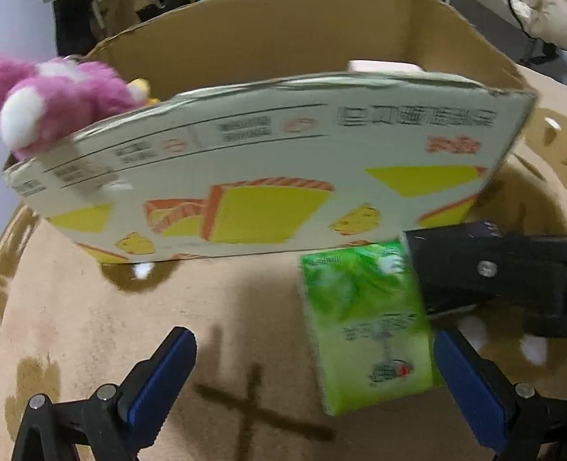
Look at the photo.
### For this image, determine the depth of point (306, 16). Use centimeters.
It's 16.4 centimeters away.

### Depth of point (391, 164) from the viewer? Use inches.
Around 4.0 inches.

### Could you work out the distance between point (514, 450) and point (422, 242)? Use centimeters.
About 11.3 centimeters apart.

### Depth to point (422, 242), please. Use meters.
0.136 meters.

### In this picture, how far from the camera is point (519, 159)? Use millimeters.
That's 181 millimeters.

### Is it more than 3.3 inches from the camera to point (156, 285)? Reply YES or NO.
YES.

